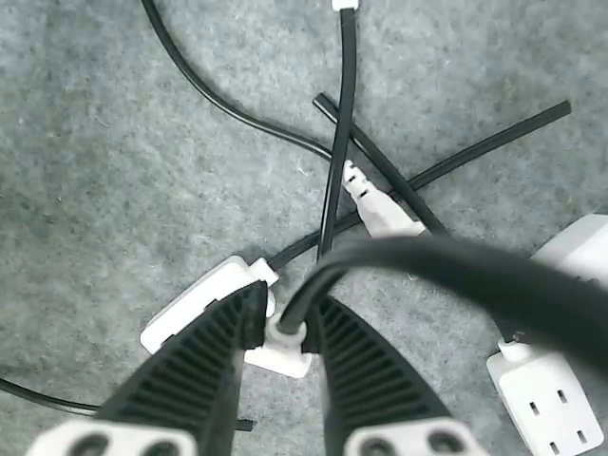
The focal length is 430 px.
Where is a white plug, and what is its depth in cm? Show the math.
Location: (383, 216)
Endpoints: (363, 221), (386, 194)
Span in the image = √((386 - 363)² + (221 - 194)²) = 35 px
Actual span ≈ 1.4 cm
Distance = focal length · actual span / span in the image = 430 · 1.4 / 35 = 17.2 cm
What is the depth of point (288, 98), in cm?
16.7
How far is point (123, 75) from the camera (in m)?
0.166
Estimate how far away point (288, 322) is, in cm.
11.5
